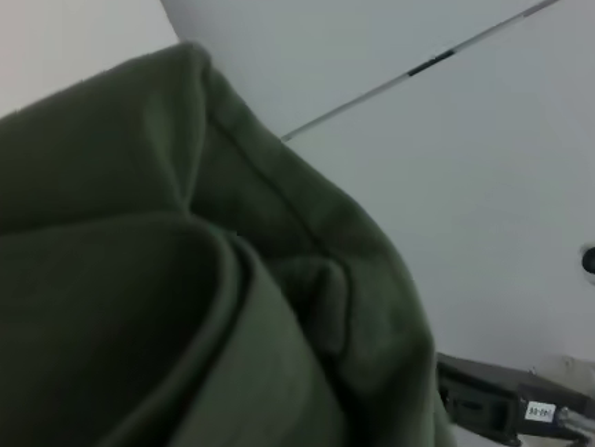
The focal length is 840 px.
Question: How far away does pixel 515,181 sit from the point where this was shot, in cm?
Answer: about 68.8 cm

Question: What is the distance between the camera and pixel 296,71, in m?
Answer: about 0.724 m

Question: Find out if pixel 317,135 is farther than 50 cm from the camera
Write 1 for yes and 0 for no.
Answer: 1

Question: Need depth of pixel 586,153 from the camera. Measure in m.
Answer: about 0.668 m

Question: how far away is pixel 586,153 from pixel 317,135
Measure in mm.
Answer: about 218 mm

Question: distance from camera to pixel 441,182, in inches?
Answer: about 27.8 in

